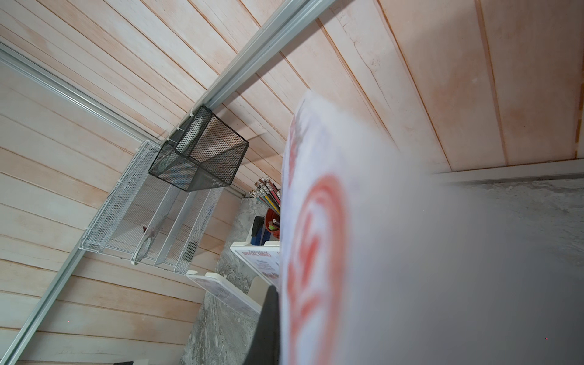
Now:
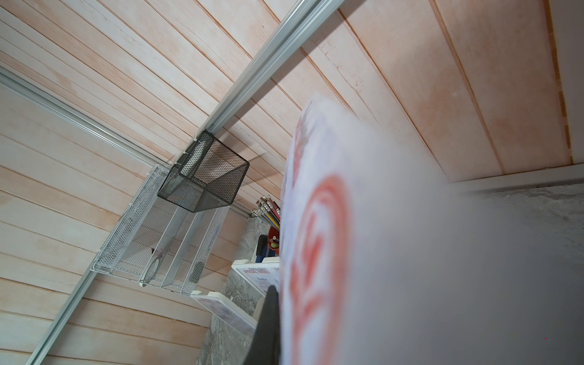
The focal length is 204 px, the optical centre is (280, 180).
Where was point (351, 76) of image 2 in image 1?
[367, 53]
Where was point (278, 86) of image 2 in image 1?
[287, 60]
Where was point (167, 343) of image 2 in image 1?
[160, 319]
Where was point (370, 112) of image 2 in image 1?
[382, 94]
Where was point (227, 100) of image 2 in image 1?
[229, 74]
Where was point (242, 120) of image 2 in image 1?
[242, 96]
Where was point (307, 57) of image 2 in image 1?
[323, 29]
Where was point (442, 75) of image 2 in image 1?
[465, 58]
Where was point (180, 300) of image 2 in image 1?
[173, 278]
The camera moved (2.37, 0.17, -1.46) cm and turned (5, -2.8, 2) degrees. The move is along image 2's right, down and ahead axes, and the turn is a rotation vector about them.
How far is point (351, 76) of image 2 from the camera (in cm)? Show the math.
Match in image 1: (367, 53)
Lens distortion: small, but non-square pixels can throw off triangulation
Depth ≈ 29.9 cm
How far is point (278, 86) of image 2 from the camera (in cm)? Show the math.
Match in image 1: (287, 60)
Lens distortion: small, but non-square pixels can throw off triangulation
Depth ≈ 35.6 cm
